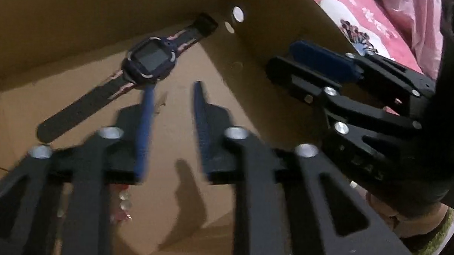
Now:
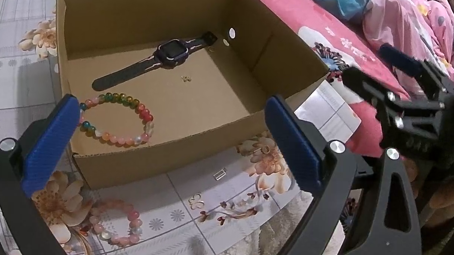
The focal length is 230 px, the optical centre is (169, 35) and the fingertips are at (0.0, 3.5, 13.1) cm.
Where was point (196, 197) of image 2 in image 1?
out of view
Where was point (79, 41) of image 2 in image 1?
[8, 60]
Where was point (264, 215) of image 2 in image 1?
out of view
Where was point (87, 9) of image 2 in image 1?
[2, 16]
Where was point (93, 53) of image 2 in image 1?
[35, 75]
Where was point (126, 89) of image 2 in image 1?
[82, 136]
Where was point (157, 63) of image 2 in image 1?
[127, 84]
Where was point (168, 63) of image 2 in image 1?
[145, 82]
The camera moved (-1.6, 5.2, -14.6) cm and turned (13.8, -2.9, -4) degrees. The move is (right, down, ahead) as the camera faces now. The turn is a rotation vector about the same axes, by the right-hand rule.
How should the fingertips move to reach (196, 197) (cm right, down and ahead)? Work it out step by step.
In image 1: out of view, so can't triangulate
Estimated depth ≈ 20.8 cm
Right of the camera ≈ 3.0 cm
Down from the camera ≈ 18.0 cm
From the fingertips = (right, down, depth) - fingertips = (3.0, 18.0, 20.8) - (0.0, 3.5, 13.1) = (3.0, 14.5, 7.7) cm
Would closing now pinch that exact spot? no
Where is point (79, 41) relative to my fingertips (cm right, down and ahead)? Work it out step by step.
In image 1: (8, 60)
Lens distortion: too large to triangulate
Estimated depth ≈ 32.5 cm
Right of the camera ≈ -13.5 cm
Down from the camera ≈ 0.9 cm
From the fingertips = (right, down, depth) - fingertips = (-13.5, 0.9, 32.5) - (0.0, 3.5, 13.1) = (-13.5, -2.6, 19.4) cm
Would closing now pinch that exact spot? no
